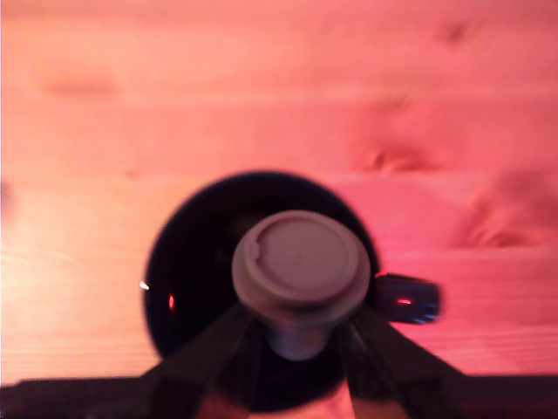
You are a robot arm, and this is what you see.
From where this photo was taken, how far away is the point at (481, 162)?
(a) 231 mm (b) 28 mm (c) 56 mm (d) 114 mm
(a)
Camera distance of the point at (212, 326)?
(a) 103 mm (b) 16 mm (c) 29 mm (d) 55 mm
(a)
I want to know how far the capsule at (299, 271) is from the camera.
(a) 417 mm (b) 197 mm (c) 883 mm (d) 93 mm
(d)
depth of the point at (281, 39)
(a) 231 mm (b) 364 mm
(a)
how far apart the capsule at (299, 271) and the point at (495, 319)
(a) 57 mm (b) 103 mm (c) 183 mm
(c)
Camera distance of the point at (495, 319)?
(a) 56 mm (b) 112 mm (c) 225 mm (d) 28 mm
(c)
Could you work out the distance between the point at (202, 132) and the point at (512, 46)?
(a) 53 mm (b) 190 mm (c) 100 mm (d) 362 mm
(b)
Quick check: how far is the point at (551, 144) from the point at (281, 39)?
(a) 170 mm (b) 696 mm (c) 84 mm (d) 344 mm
(a)
